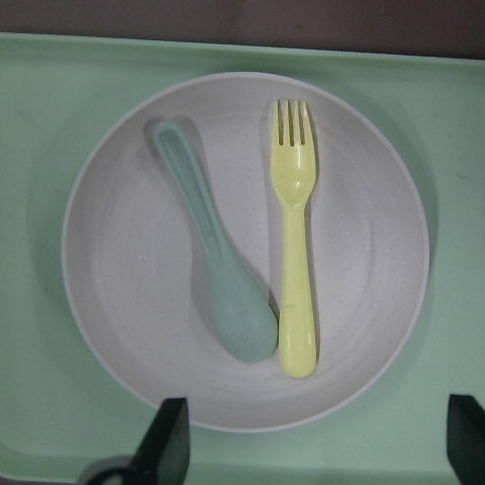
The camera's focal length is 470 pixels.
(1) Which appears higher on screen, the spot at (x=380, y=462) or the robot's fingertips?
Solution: In the photo, the robot's fingertips appear higher than the spot at (x=380, y=462).
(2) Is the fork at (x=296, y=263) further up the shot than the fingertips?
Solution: Yes.
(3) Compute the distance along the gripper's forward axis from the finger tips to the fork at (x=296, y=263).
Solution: To be level with the fork at (x=296, y=263), the gripper must still advance 11 centimeters.
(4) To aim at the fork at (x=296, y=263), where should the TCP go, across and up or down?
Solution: In the wrist camera view, aligning the jaws with the fork at (x=296, y=263) takes a move of 0 centimeters to the left and 4 centimeters up.
